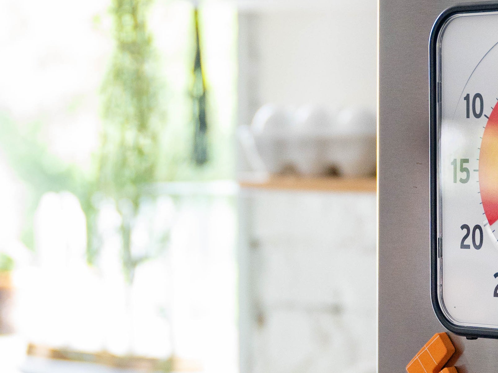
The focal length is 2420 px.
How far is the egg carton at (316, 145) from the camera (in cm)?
273.2
